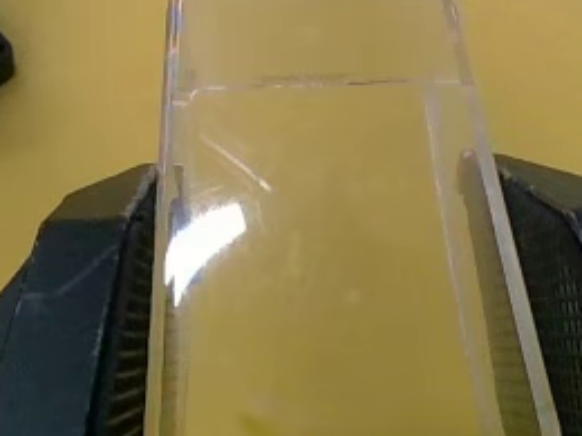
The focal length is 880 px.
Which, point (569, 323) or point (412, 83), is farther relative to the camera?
point (412, 83)

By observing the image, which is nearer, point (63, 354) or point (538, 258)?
point (63, 354)

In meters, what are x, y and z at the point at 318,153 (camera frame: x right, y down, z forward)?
(0.003, -0.008, 0.107)

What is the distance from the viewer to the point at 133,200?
9.0 cm

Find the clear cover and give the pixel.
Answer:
(325, 258)

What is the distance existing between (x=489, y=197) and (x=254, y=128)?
31 millimetres

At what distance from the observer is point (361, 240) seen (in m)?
0.098

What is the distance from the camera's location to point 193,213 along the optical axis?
100mm

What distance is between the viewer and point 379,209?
0.333 feet

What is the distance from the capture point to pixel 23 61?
195 millimetres

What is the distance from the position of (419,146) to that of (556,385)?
3.6cm

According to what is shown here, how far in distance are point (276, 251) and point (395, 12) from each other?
0.038 metres

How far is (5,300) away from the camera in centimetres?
7.0

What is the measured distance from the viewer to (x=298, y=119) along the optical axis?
0.110 meters

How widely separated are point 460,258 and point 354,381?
1.9 centimetres

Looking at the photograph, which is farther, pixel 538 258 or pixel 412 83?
pixel 412 83

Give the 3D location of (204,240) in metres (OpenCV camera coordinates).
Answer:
(-0.009, 0.002, 0.097)

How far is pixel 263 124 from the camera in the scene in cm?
11.0
